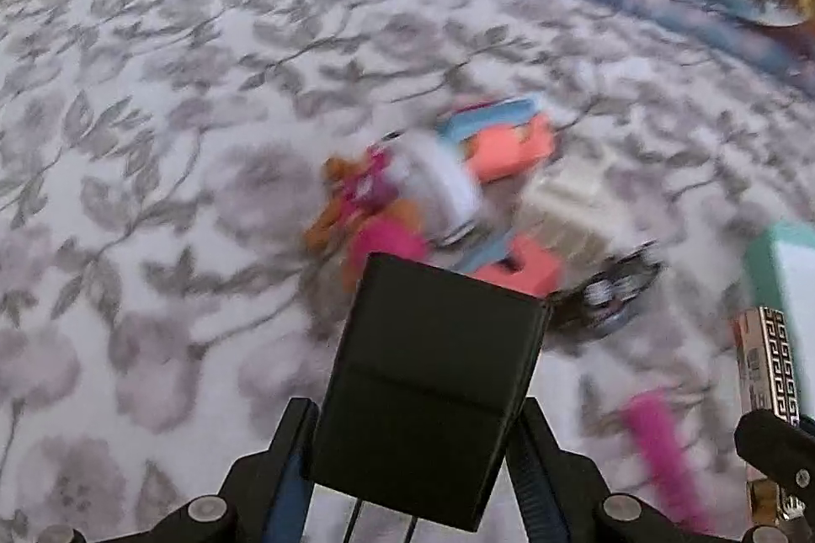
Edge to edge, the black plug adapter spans 3.8 cm.
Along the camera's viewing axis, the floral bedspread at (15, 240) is 24.7 cm out.
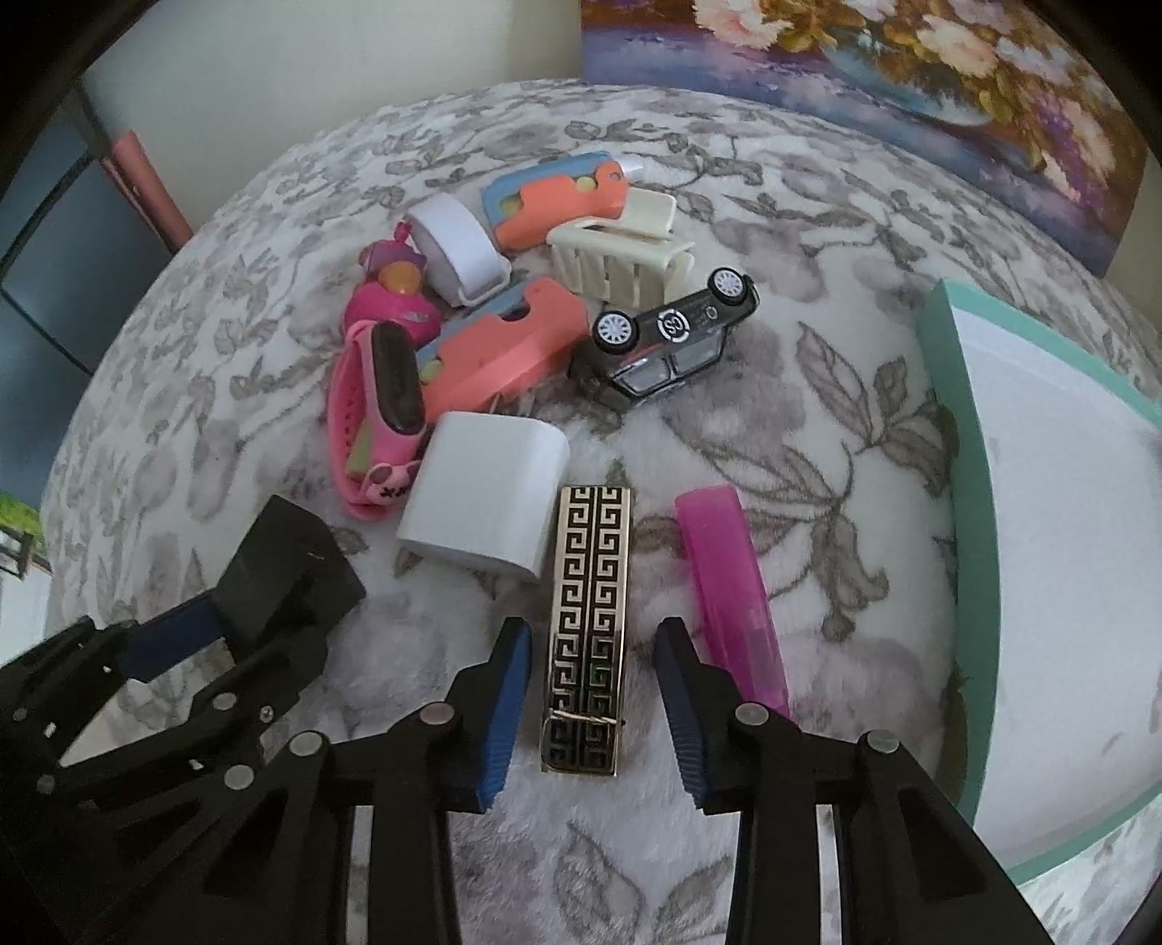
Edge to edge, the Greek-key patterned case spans 2.0 cm.
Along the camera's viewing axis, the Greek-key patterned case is 11.3 cm out.
